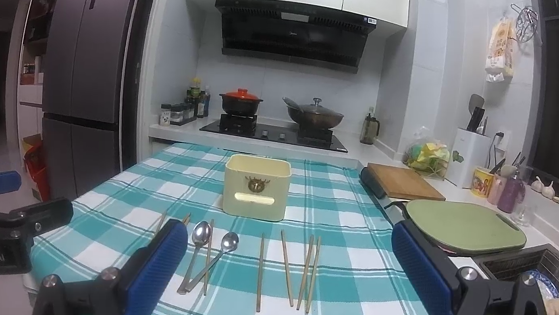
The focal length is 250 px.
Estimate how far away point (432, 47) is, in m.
1.045
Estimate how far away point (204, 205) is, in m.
0.614
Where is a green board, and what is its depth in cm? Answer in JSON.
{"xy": [468, 229], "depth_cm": 49.2}
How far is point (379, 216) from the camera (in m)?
0.699
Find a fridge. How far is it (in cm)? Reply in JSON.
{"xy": [96, 149], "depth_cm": 106.7}
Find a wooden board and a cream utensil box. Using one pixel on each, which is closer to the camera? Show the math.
Wooden board: pixel (403, 183), depth ~ 77.8 cm
Cream utensil box: pixel (255, 185), depth ~ 57.1 cm
Comparison: 57.1 < 77.8
Closer: cream utensil box
